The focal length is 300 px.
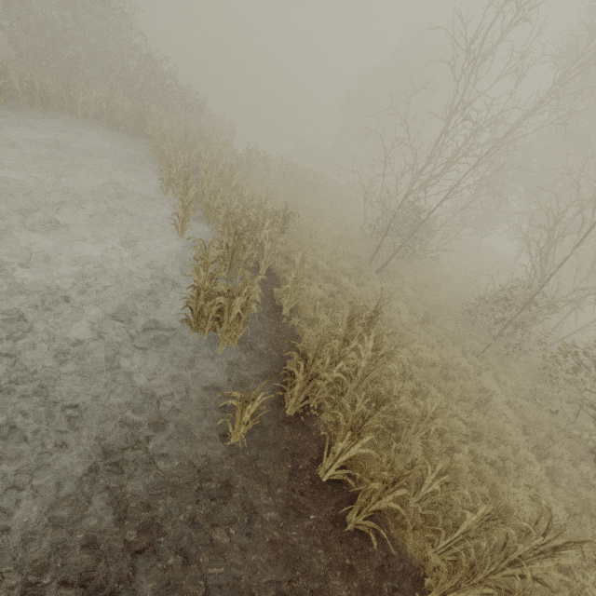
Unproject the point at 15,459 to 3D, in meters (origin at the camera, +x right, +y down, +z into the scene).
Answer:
(-3.64, 2.08, 3.84)

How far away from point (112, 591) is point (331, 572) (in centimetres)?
260

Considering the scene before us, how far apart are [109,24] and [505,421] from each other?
105 ft

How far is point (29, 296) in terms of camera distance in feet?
20.0

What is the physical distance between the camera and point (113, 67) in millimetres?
25016

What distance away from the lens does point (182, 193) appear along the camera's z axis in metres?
10.4

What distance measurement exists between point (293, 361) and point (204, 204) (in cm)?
872

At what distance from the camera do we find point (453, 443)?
6.26m

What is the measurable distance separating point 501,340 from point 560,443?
5.01 meters

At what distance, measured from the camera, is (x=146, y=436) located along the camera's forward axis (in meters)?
4.59

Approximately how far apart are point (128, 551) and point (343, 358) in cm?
412

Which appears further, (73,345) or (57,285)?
(57,285)

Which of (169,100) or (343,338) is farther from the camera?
(169,100)

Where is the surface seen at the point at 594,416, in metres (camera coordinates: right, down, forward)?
(8.09, 3.24, 8.13)

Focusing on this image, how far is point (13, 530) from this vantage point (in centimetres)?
332

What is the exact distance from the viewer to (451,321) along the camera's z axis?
10859 millimetres

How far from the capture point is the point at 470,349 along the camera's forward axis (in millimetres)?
9469

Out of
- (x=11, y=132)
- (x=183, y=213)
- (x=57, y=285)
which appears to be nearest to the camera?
(x=57, y=285)

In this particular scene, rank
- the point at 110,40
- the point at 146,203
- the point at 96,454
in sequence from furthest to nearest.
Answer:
the point at 110,40, the point at 146,203, the point at 96,454

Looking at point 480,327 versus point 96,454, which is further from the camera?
point 480,327

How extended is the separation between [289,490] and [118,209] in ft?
34.1

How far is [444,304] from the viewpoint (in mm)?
12742
